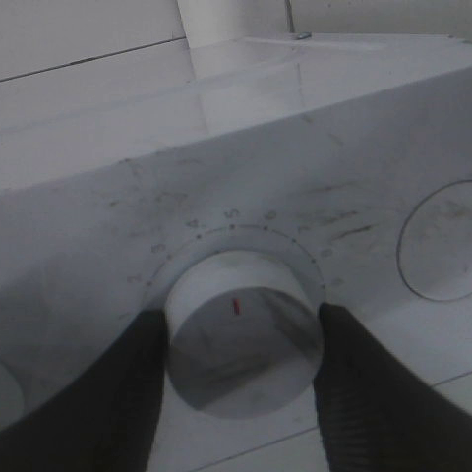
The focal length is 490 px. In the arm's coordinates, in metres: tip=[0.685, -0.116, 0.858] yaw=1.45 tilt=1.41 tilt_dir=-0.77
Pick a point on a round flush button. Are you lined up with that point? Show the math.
Round flush button: at (458, 241)
Where the gripper would land if lowered straight down: (237, 343)
Gap right in the picture ≈ -0.010 m (measured in the arm's xy plane; from this camera angle, the point appears right of the landing spot)
Gap up in the picture ≈ -0.005 m (measured in the arm's xy plane; from this camera angle, the point appears above the landing spot)
Picture right, in the arm's axes = (cos(yaw), sin(yaw)) = (cos(1.45), sin(1.45)) = (0.121, 0.993)
Picture up, in the arm's axes = (-sin(yaw), cos(yaw)) = (-0.993, 0.121)
Move = gap right × picture right + gap up × picture up = -0.010 × (0.121, 0.993) + (-0.005) × (-0.993, 0.121) = (0.004, -0.011) m
Target = tip + move = (0.685, -0.116) + (0.004, -0.011) = (0.689, -0.127) m
Distance to move = √(0.004² + (-0.011)²) = 0.012 m
Lined up (within 0.02 m)? 0.012 < 0.02, so yes
